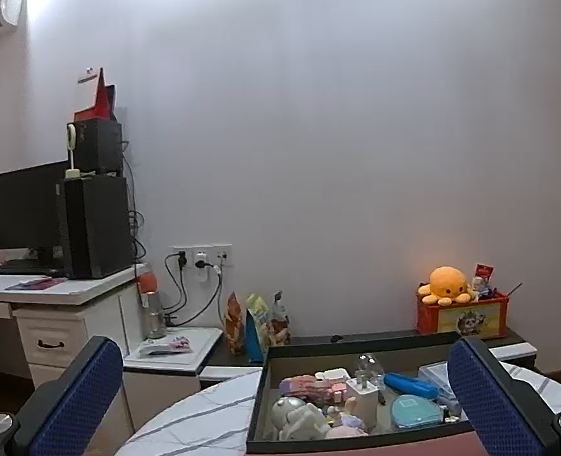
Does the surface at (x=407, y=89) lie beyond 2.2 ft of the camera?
Yes
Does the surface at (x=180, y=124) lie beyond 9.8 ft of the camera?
No
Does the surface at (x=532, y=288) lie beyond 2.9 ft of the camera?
Yes
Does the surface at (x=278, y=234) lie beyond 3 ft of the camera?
Yes
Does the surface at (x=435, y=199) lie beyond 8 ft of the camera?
No
